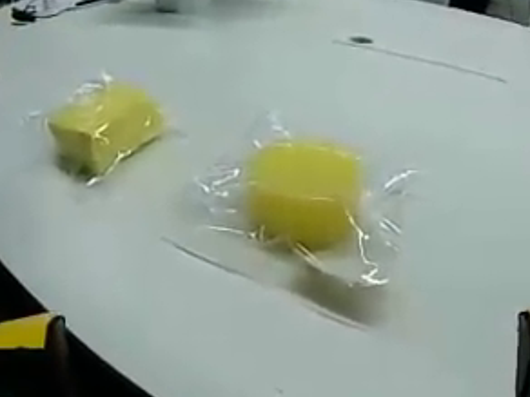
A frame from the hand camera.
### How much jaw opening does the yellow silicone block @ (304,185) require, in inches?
2.8 in

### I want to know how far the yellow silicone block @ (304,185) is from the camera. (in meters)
0.233 m

